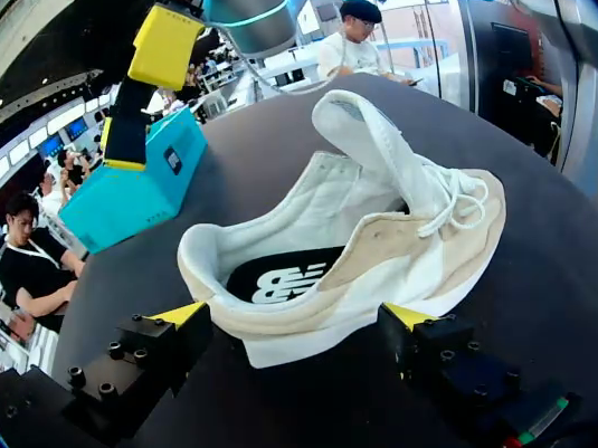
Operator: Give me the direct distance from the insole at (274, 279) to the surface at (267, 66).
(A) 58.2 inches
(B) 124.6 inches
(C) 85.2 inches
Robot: (C)
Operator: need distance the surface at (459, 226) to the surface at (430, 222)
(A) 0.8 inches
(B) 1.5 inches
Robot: (B)
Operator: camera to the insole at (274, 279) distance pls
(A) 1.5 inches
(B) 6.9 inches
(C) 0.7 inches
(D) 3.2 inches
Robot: (B)
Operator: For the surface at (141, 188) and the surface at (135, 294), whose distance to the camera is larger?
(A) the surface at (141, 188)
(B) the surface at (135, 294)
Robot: (A)
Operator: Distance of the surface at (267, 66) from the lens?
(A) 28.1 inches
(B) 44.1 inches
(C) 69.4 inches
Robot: (C)
